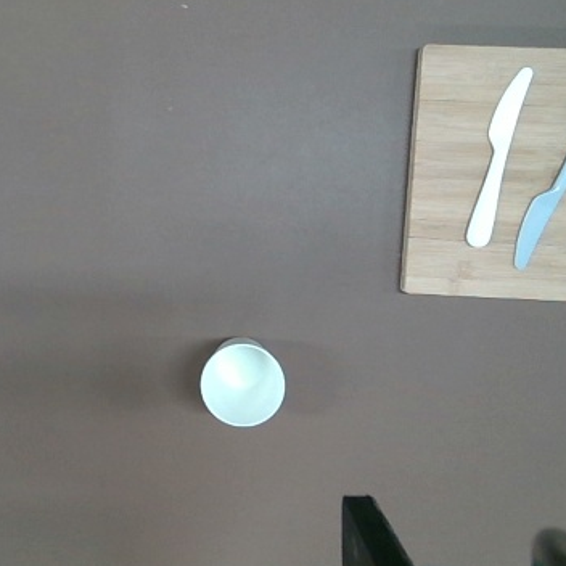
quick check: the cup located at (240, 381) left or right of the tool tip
Right, judging by the image.
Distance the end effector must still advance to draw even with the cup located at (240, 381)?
Approximately 39.5 cm.
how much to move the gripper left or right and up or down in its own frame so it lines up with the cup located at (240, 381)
You'd move 5.1 cm to the right and 7.8 cm down.
